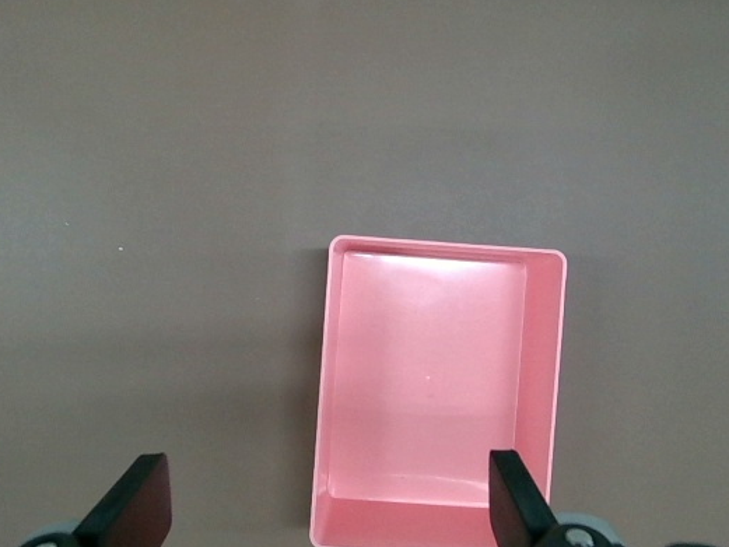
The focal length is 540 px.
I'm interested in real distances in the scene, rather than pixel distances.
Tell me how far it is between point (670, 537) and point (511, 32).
25.0 inches
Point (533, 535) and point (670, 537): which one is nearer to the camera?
Point (533, 535)
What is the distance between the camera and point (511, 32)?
24.9 inches
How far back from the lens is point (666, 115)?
25.0 inches
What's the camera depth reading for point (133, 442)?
25.6 inches
